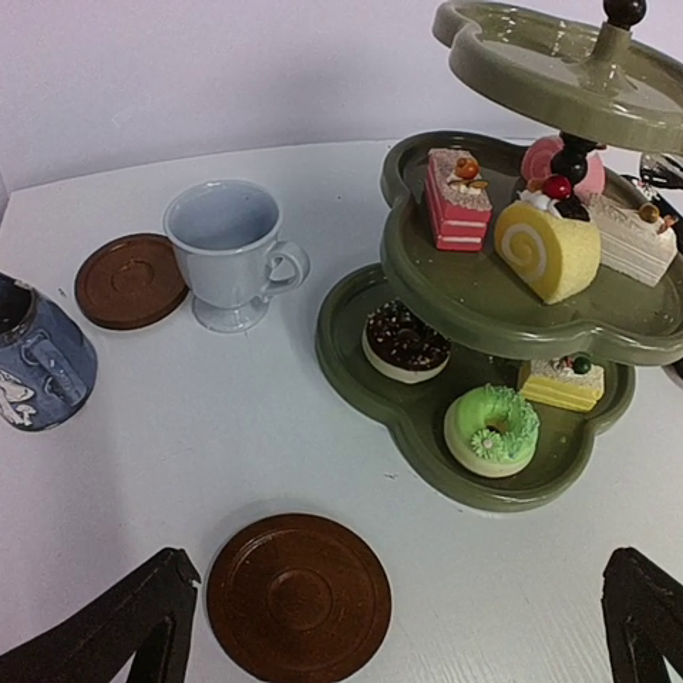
Suppose you stand behind the camera facing the same way. Which shoulder, right or left, is the blue-grey pot seen at x=24, y=356 farther from?
A: left
B: right
B
Choose false or true: the chocolate doughnut seen at x=404, y=342 is to the right of the yellow square cake seen at x=561, y=382.
A: true
B: false
B
Along the camera's left-right direction, which way would the yellow square cake seen at x=561, y=382 have to move to get closer to the pink layered cake seen at x=458, y=199: right or left?
A: right
B: left
B
Treating the image as a 2D array with row 0 at the bottom, is the chocolate doughnut seen at x=404, y=342 in a higher-numbered row than the pink layered cake seen at x=458, y=199?
A: yes
B: no
B
To get the green doughnut seen at x=491, y=427 more centred, should the arm rotate the camera a bit left?
A: no
B: yes
A
